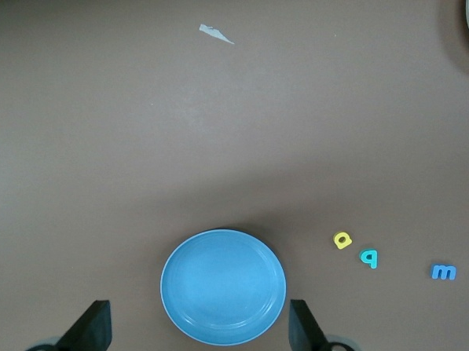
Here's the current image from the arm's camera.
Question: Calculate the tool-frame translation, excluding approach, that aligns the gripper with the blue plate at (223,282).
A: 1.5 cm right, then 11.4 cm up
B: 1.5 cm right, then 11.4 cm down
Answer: B: 1.5 cm right, then 11.4 cm down

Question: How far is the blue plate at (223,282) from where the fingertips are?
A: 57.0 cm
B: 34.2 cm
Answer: B: 34.2 cm

